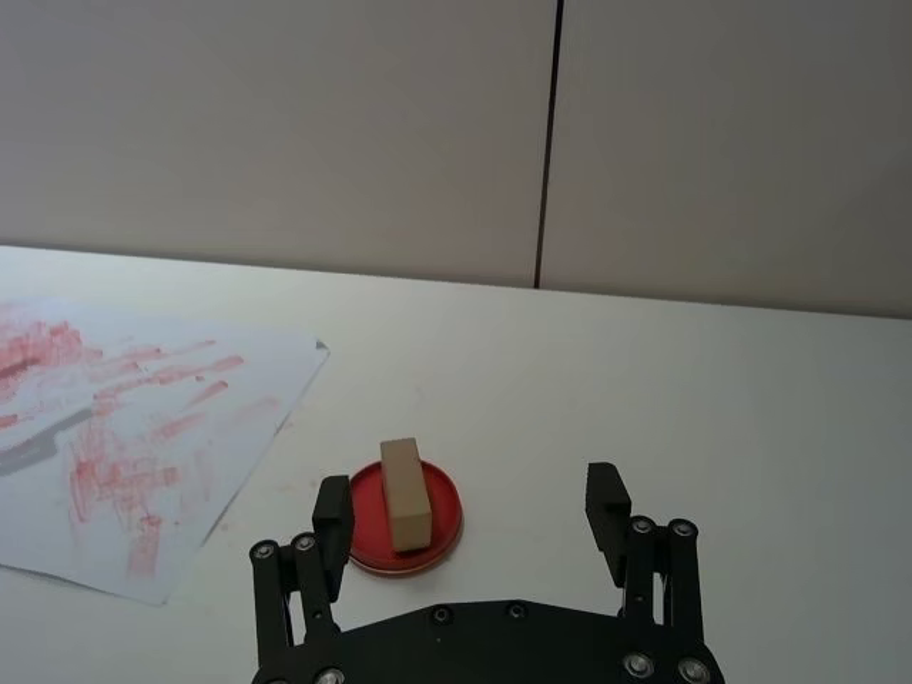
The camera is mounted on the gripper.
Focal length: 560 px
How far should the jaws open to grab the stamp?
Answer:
about 0.019 m
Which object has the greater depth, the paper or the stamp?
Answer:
the paper
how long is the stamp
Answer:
about 0.053 m
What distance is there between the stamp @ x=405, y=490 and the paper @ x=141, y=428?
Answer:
about 0.195 m
